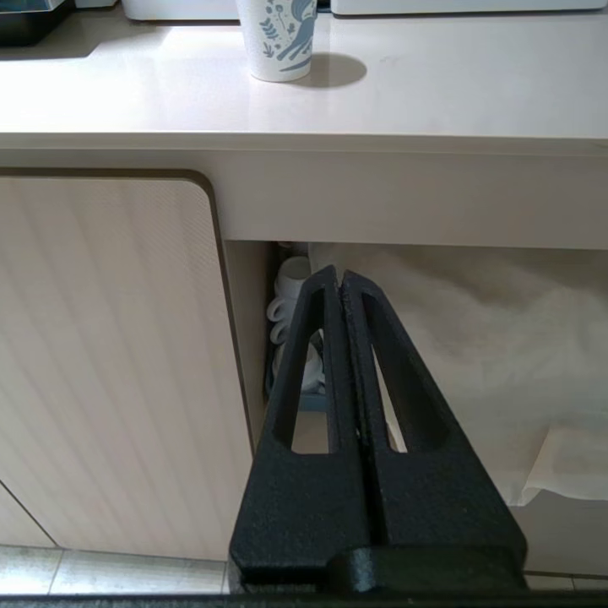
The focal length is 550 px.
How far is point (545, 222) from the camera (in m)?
0.446
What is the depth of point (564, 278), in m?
0.686
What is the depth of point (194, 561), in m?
1.059
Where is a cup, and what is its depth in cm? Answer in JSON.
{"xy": [278, 32], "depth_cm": 43.0}
